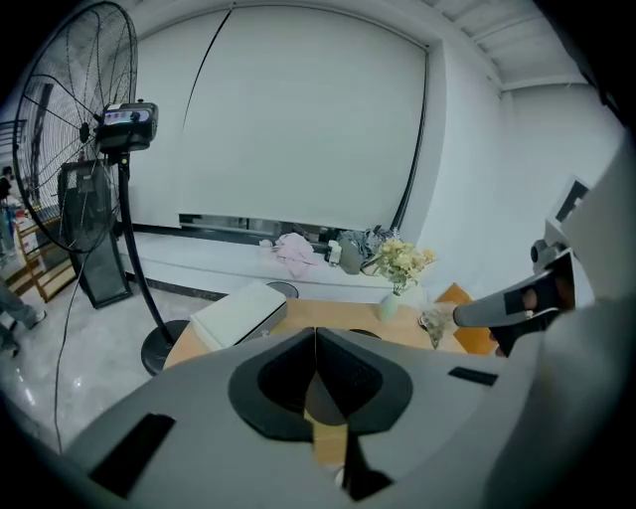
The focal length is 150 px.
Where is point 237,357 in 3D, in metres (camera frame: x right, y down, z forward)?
(-0.040, 0.051, 0.063)

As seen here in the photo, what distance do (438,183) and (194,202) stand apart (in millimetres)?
1609

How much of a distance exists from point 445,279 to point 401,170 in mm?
1048

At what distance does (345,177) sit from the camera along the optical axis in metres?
0.904

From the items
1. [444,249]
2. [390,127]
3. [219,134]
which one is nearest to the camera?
[219,134]

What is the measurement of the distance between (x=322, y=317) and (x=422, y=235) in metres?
0.896

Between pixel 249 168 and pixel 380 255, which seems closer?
pixel 380 255

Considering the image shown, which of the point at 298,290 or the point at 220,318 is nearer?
the point at 220,318

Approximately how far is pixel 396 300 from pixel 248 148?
42.55 inches

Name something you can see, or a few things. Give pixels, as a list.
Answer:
- teapot (363, 332)
- tea bag (434, 321)

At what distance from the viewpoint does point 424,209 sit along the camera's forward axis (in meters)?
0.855

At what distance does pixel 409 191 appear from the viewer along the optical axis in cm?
97.9

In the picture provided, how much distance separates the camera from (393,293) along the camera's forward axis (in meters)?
0.478

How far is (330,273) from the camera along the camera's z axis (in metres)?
0.968

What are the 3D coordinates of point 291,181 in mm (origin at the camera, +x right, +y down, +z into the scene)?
(-150, -471, 867)

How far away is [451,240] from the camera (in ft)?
3.146

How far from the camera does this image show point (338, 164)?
861 millimetres

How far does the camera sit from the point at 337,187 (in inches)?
36.42
